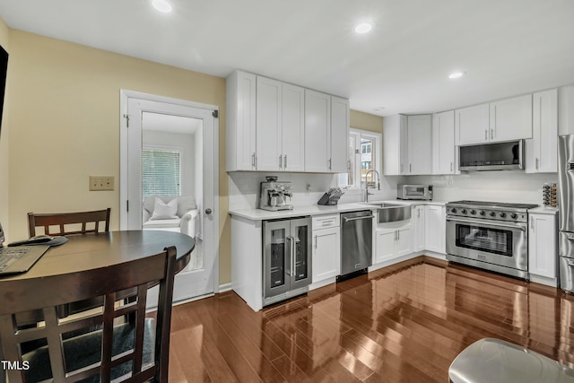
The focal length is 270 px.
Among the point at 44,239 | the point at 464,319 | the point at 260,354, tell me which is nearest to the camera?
the point at 44,239

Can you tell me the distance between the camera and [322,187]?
399 cm

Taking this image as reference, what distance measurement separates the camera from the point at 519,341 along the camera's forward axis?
6.86 ft

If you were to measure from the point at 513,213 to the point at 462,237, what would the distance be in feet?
2.40

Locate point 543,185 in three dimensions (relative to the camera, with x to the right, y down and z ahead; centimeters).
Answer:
(352, -9, 363)

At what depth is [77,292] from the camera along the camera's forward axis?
74 cm

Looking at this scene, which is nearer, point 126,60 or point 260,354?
point 260,354

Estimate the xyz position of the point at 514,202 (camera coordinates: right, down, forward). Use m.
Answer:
(3.38, 0.16, 3.95)

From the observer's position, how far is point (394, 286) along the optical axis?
3.21 meters

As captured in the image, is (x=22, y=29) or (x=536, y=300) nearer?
(x=22, y=29)

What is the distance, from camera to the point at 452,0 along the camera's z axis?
5.86ft

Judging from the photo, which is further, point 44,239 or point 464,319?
point 464,319

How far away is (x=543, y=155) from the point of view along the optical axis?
137 inches

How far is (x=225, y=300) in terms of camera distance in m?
2.86

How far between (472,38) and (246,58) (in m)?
2.00

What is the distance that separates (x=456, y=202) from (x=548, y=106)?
162cm

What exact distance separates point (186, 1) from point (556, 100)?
4352 mm

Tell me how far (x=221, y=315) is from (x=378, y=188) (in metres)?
3.46

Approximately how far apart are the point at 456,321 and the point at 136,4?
3.61 metres

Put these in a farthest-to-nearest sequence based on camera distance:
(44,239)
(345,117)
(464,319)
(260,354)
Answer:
(345,117)
(464,319)
(260,354)
(44,239)

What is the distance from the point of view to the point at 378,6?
1.86m

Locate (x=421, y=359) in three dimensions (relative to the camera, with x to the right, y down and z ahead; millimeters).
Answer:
(958, 1198, 1895)

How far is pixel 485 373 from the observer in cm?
107
